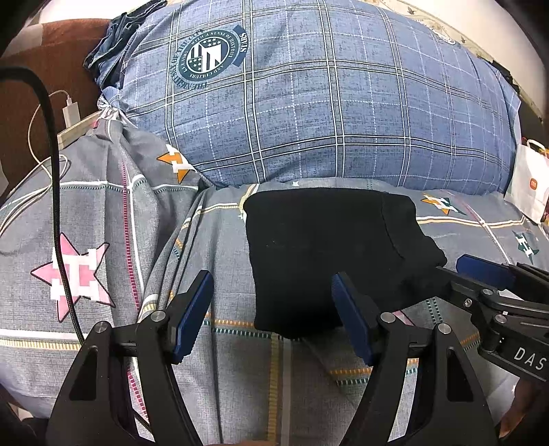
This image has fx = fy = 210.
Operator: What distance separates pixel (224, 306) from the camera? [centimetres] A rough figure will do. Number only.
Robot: 20
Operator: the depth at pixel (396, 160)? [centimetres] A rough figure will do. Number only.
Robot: 38
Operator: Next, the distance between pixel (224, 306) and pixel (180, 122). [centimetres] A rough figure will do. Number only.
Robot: 33
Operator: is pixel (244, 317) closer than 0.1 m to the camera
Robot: No
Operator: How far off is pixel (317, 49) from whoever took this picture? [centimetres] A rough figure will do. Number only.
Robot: 29
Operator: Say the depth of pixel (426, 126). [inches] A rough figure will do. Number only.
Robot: 13
